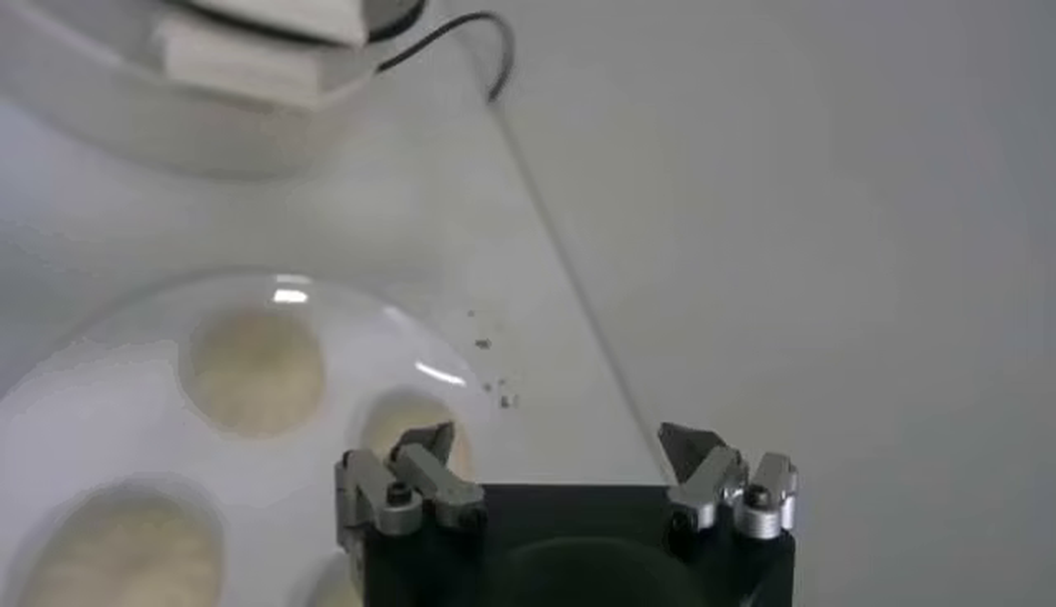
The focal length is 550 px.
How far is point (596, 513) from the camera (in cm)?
15.1
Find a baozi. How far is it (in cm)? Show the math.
Position in the image: (249, 367)
Opposite edges: (252, 307), (252, 437)
Size in the image = 437 - 307 = 130 px
Physical size ≈ 8.4 cm
Depth = focal length · physical size / size in the image = 550 · 8.4 / 130 = 35.5 cm
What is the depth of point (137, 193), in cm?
37.2
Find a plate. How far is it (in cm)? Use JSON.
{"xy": [98, 396], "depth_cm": 29.0}
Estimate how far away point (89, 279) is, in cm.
33.1
